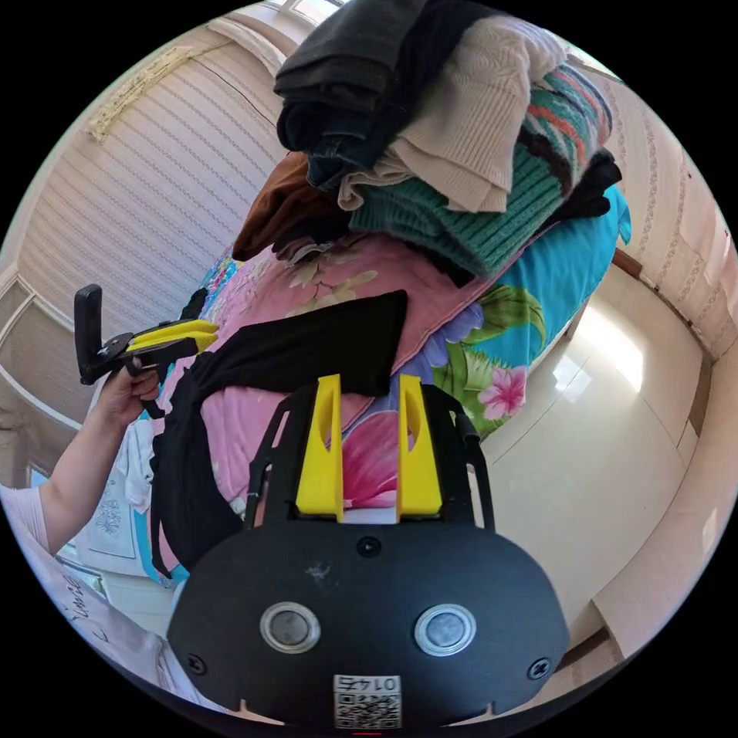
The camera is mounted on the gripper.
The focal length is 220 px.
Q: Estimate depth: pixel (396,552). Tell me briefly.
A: About 1.6 inches from the camera.
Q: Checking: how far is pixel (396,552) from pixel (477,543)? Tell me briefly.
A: 0.8 inches
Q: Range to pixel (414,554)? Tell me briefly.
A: Its depth is about 1.6 inches.
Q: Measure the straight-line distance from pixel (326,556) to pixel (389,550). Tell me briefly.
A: roughly 0.6 inches
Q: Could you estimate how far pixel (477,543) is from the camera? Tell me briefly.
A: I'd say 1.6 inches.
